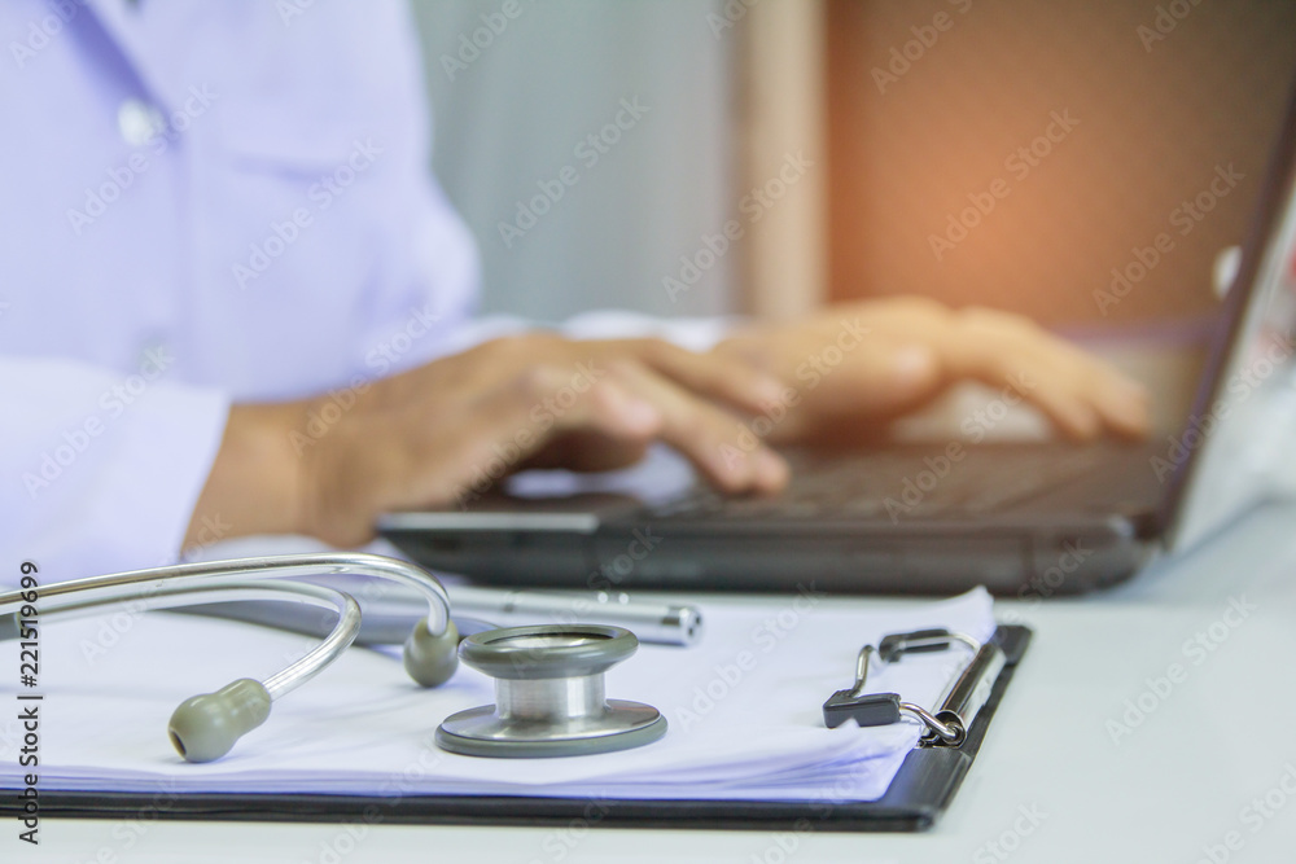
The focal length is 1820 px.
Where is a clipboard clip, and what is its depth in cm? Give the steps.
Position in the image: (892, 702)
Endpoints: (823, 705), (1002, 669)
Span in the image = √((1002 − 823)² + (705 − 669)²) = 183 px
True span ≈ 3.6 cm
Depth = focal length × true span ÷ span in the image = 1820 × 3.6 ÷ 183 = 35.8 cm
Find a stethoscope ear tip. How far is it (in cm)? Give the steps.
Position in the image: (218, 719)
Endpoints: (174, 745), (267, 691)
Span in the image = √((267 − 174)² + (745 − 691)²) = 108 px
True span ≈ 2.0 cm
Depth = focal length × true span ÷ span in the image = 1820 × 2.0 ÷ 108 = 33.7 cm
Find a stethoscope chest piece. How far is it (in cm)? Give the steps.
Position in the image: (548, 694)
Endpoints: (437, 728), (657, 710)
Span in the image = √((657 − 437)² + (728 − 710)²) = 221 px
True span ≈ 4.2 cm
Depth = focal length × true span ÷ span in the image = 1820 × 4.2 ÷ 221 = 34.6 cm
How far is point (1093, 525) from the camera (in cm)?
48.1
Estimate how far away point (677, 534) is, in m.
0.514
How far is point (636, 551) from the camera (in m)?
0.515
